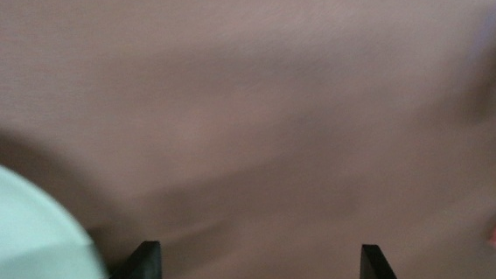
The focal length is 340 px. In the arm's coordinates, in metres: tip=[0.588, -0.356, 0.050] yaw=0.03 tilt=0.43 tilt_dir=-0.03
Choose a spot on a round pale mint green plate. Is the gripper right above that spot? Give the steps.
Round pale mint green plate: at (49, 255)
Where the gripper would land: (228, 220)
Gap right in the image ≈ -0.096 m
Gap up in the image ≈ 0.001 m
Image right, in the arm's axes = (cos(yaw), sin(yaw)) = (cos(0.03), sin(0.03)) = (1.000, 0.030)
Image up, in the arm's axes = (-sin(yaw), cos(yaw)) = (-0.030, 1.000)
Move = gap right × image right + gap up × image up = -0.096 × (1.000, 0.030) + 0.001 × (-0.030, 1.000) = (-0.096, -0.002) m
New position = tip + move = (0.588, -0.356) + (-0.096, -0.002) = (0.492, -0.358) m
Distance to move = √((-0.096)² + (-0.002)²) = 0.096 m
Lined up (within 0.02 m)? 0.096 ≥ 0.02, so no
